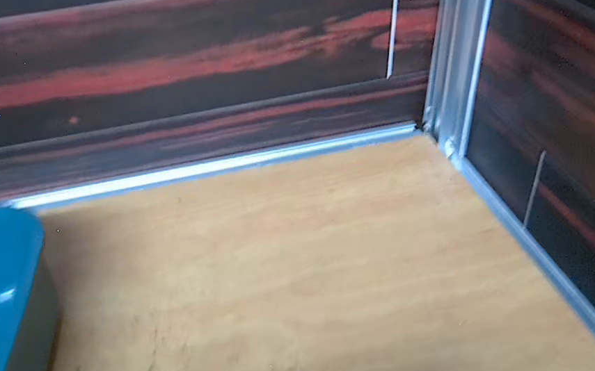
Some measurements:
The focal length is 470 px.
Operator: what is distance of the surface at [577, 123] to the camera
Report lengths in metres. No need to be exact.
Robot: 0.35 m
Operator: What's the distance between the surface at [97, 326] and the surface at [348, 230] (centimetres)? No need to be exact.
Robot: 20 cm
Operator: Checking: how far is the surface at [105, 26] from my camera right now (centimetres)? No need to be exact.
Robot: 40 cm
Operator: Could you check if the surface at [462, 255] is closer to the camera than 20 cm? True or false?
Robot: false
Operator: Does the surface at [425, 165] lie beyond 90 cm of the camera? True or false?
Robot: false
